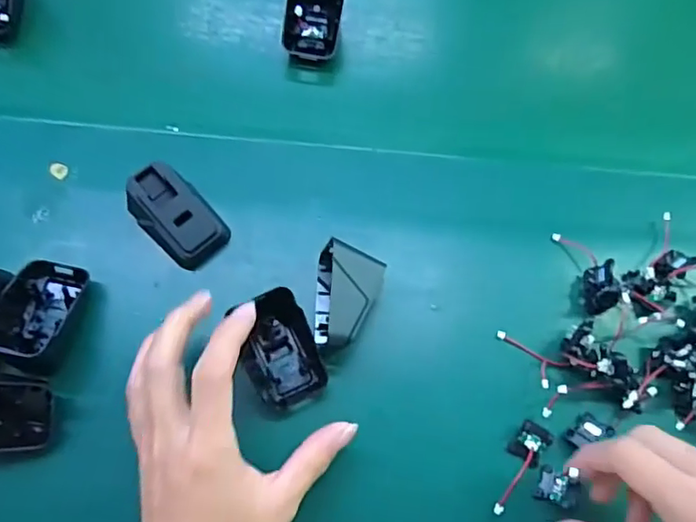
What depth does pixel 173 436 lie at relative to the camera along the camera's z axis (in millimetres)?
284

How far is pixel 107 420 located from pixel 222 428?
0.120 metres

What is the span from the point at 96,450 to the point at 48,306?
0.324ft

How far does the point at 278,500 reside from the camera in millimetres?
298

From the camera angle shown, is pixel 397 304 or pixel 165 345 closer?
pixel 165 345

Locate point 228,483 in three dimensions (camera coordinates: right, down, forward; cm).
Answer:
(-6.1, 11.5, 28.7)

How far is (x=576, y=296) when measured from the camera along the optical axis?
389 mm

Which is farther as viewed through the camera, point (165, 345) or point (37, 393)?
point (37, 393)

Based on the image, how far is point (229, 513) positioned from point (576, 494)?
0.203 metres

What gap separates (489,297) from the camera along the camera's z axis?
390 mm

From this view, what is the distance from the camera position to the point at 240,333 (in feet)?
0.990

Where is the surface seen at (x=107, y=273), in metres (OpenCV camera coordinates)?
(-0.160, 0.009, 0.381)

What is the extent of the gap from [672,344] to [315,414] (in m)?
0.238

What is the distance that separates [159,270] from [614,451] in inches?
11.63

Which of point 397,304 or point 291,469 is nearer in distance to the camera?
point 291,469

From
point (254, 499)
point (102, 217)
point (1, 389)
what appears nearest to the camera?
point (254, 499)

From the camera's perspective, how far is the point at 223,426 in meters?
0.288

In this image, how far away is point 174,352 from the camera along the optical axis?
30.1 cm

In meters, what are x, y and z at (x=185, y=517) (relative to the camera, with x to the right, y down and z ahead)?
(-0.081, 0.129, 0.279)

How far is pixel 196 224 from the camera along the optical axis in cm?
37.5

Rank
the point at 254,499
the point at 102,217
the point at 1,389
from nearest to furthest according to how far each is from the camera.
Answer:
the point at 254,499
the point at 1,389
the point at 102,217

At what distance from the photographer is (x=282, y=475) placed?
0.301 metres

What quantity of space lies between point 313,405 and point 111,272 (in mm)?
160
